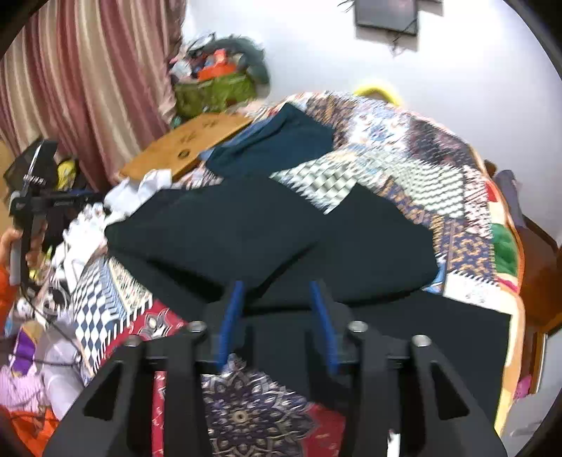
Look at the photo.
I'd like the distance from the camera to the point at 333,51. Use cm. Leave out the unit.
105.6
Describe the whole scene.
Dark clothes or cloths are spread out over a bed with patterned, multicoloured bedding. A blue and black gripper reaches in from the bottom, and a person at the left edge holds a dark device. Curtains hang at the upper left, and a pale wall is behind the bed.
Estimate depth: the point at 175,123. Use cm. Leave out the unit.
155.9
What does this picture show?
It shows a gripper in front of a bed where dark fabric items are laid out on colourful patterned bedding.
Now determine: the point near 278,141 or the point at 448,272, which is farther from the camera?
point near 278,141
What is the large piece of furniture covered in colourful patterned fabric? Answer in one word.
Bed
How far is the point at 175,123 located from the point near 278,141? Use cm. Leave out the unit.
150.2
